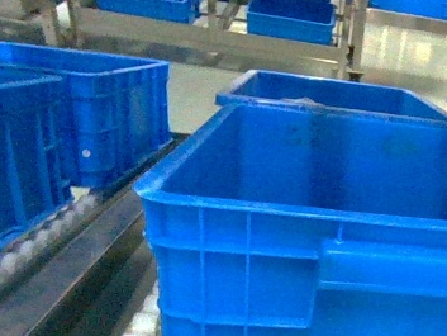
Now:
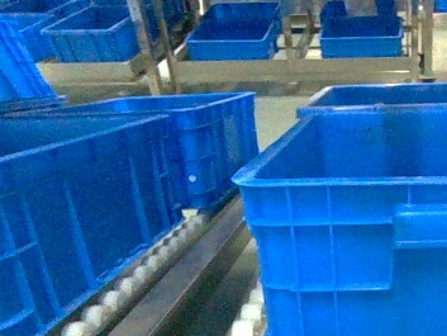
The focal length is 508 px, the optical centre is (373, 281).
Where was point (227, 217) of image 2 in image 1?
[126, 201]
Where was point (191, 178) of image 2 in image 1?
[85, 153]
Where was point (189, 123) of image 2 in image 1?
[87, 91]
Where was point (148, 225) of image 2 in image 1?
[25, 205]
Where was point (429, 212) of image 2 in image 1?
[361, 253]
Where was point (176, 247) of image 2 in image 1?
[59, 233]
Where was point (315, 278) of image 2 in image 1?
[224, 309]
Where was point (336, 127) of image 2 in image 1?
[258, 122]
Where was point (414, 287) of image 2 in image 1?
[335, 327]
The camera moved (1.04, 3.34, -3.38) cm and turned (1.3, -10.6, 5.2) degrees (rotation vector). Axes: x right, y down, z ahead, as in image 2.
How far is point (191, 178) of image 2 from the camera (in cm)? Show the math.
Same point in image 1: (85, 153)
Lens distortion: small
With the camera's turn undone = (85, 153) rotated by (-1.3, 10.6, -5.2) degrees = (191, 195)
Parallax in y = 195 - 178 = 17 px
Pixels from centre = 195 - 281 = -86 px
Depth = (focal length × move down - pixels from centre × move ahead) / parallax = (508 × 3.34 - (-86) × (-3.38)) / 17 = (1696.72 - 290.68) / 17 = 1406.04 / 17 = 82.7 cm
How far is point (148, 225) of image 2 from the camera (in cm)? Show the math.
Same point in image 1: (25, 205)
Lens distortion: small
With the camera's turn undone = (25, 205) rotated by (-1.3, 10.6, -5.2) degrees = (145, 248)
Parallax in y = 248 - 225 = 23 px
Pixels from centre = 248 - 281 = -33 px
Depth = (focal length × move down - pixels from centre × move ahead) / parallax = (508 × 3.34 - (-33) × (-3.38)) / 23 = (1696.72 - 111.54) / 23 = 1585.18 / 23 = 68.9 cm
